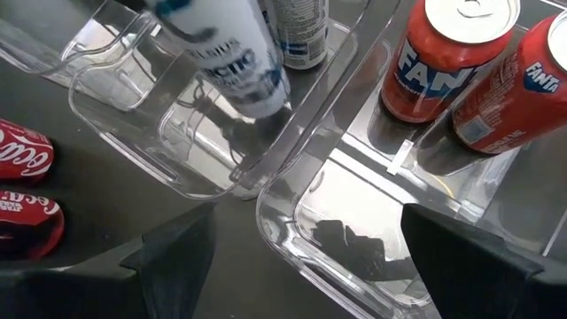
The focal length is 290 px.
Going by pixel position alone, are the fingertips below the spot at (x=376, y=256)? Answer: Nope.
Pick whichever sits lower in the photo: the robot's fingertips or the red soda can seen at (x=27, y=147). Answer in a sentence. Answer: In the photo, the robot's fingertips appear lower than the red soda can seen at (x=27, y=147).
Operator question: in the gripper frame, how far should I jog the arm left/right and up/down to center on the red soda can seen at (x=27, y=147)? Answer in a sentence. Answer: To center the red soda can seen at (x=27, y=147) on the tool axis, the gripper moves 28.6 cm to the left and 3.7 cm down.
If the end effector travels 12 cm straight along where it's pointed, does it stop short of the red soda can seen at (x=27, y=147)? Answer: yep
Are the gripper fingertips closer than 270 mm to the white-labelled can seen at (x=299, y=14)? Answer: yep
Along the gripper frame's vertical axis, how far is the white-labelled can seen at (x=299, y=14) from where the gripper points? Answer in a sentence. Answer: The up/down move of the end effector in its own frame that lines it up with the white-labelled can seen at (x=299, y=14) is 8.6 cm up.
